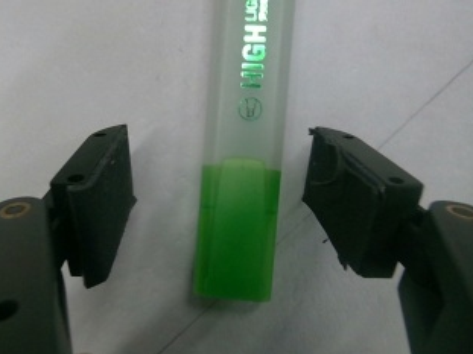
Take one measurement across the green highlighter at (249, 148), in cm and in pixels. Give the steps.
Physical size ~ 2.3 cm
Opposite edges: (206, 145), (282, 151)
Size in pixels = sqrt((282 - 206)**2 + (151 - 145)**2) = 76 px
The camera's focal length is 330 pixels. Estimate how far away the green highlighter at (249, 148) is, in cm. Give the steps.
Distance = focal length * physical size / size in pixels = 330 * 2.3 / 76 = 10.0 cm
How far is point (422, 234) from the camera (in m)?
0.065
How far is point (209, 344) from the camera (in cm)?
10.8
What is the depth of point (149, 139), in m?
0.110
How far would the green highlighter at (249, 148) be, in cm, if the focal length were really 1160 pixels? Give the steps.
Distance = focal length * physical size / size in pixels = 1160 * 2.3 / 76 = 35.1 cm
